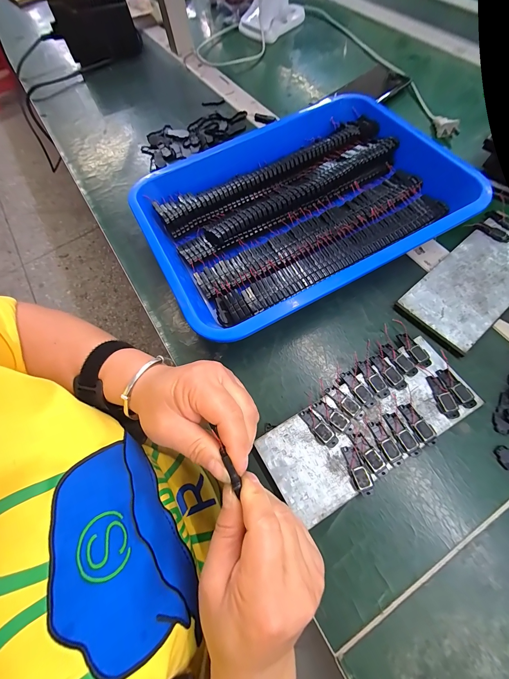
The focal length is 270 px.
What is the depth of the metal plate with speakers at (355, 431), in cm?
24.6
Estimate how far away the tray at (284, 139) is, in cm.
33.1
